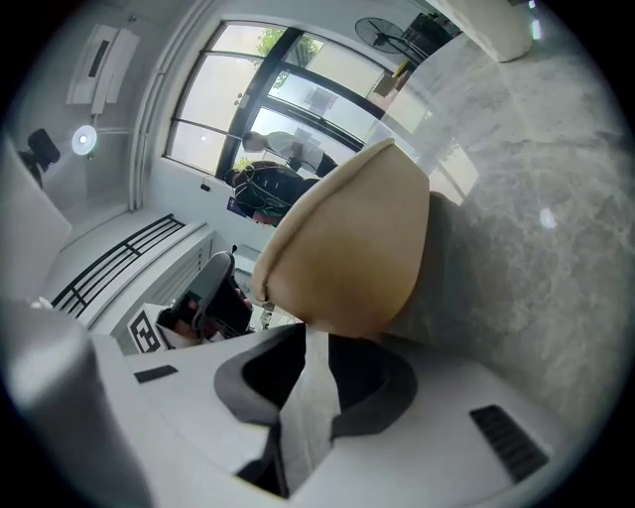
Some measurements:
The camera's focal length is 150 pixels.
<question>How far does the surface at x=206, y=242 lie from the point of view of this shot? Give it in m. Roughly is fine. Digits only.</question>
<answer>2.7</answer>
<question>So how far is the surface at x=227, y=239 from the surface at x=266, y=228? Give it in m. Roughly is fine. Digits only.</question>
<answer>1.0</answer>
<question>Tell me how far it is between the surface at x=253, y=117 and the surface at x=206, y=242. Give it in m. Roughly is fine. Digits only.</question>
<answer>2.6</answer>
<question>How far is the surface at x=227, y=239 from me, looking through this camera? Give it in m. Roughly is fine. Digits only.</question>
<answer>3.0</answer>
